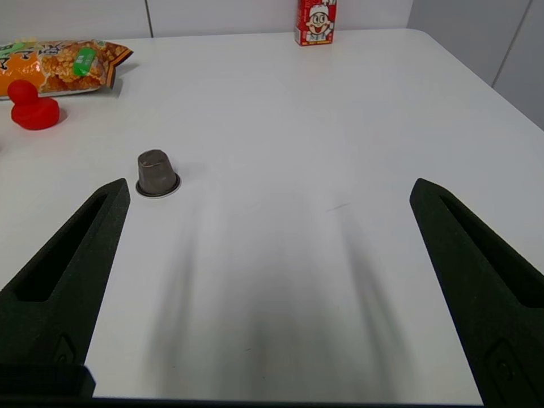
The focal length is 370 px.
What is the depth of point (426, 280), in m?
0.229
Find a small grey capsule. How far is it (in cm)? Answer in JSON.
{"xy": [157, 175], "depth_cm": 28.3}
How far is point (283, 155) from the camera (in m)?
0.332
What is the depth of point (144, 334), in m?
0.207
